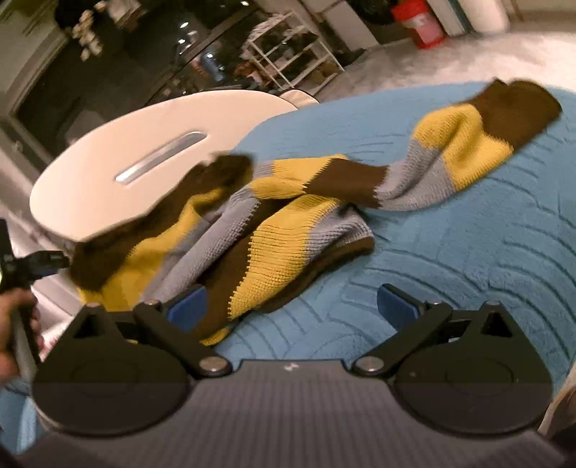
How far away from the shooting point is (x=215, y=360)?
0.198 feet

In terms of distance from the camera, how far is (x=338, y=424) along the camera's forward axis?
4.0 centimetres

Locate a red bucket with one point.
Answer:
(417, 21)

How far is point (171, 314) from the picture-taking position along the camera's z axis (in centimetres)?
9.8

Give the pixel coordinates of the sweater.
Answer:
[288, 215]

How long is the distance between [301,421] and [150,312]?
0.068 metres

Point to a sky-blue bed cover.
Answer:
(485, 252)

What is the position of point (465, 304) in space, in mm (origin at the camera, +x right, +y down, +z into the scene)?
(104, 42, 135)

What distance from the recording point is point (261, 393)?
1.90 inches

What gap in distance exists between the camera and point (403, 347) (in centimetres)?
6.4

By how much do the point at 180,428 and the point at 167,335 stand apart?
3.9cm

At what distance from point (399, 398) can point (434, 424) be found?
0.010 m

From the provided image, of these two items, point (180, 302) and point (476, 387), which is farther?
point (180, 302)

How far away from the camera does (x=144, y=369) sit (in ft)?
0.164

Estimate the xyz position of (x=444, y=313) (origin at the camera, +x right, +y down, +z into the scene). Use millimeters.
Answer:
(54, 28, 82)

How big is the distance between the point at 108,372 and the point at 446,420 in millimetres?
74

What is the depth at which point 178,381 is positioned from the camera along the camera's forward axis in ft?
0.162

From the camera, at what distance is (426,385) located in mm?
46

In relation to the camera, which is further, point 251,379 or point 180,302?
point 180,302
